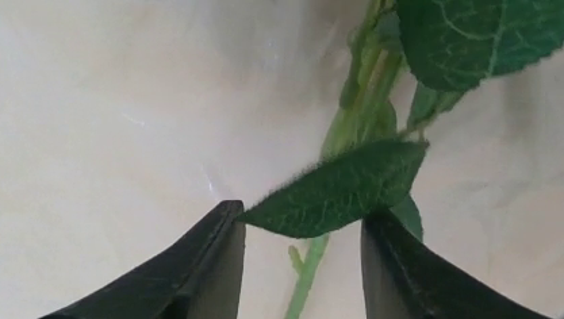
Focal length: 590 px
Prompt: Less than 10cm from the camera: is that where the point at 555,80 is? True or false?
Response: False.

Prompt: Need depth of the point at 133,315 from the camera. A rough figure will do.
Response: Approximately 8cm.

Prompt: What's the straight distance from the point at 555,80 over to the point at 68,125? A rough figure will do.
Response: Approximately 15cm.

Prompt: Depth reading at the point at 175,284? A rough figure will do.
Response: Approximately 9cm.

